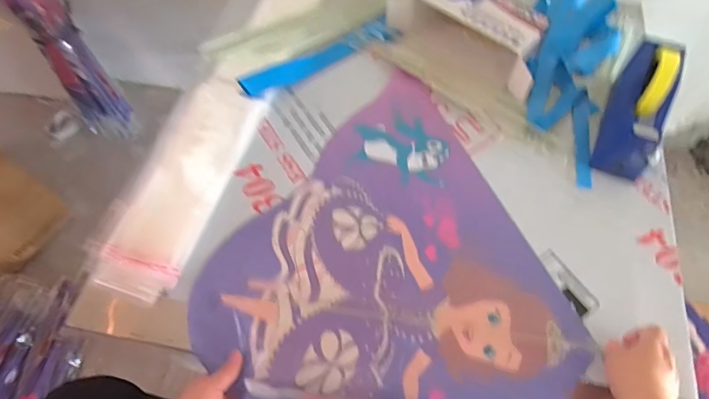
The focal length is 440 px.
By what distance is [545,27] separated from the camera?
0.714 metres

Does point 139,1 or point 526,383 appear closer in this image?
point 526,383

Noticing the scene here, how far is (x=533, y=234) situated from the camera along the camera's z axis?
616 millimetres

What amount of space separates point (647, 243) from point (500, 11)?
42.4 centimetres

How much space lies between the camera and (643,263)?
1.906 feet

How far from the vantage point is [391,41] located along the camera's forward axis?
79.1cm

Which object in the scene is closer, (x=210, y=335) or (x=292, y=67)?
(x=210, y=335)

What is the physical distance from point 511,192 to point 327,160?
0.920 feet

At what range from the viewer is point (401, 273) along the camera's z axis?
23.30 inches

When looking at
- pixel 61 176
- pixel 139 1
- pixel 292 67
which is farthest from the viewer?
pixel 61 176

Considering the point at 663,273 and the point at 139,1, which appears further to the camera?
the point at 139,1

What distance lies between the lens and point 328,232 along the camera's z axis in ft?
2.043

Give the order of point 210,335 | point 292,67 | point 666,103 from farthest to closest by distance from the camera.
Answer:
point 292,67
point 666,103
point 210,335

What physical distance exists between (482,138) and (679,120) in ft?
2.463

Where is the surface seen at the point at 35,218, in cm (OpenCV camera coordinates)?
(-79.0, 5.0, 110.4)

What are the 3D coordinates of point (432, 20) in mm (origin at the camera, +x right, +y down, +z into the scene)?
(142, -321, 805)

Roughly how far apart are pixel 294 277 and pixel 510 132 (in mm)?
406

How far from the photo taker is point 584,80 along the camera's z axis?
2.439ft

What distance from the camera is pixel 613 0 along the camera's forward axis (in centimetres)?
82.8

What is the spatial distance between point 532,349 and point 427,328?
132mm

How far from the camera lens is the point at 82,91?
3.676 feet

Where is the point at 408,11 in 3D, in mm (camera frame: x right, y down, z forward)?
(96, -331, 789)

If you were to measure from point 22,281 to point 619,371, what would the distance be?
1178 millimetres
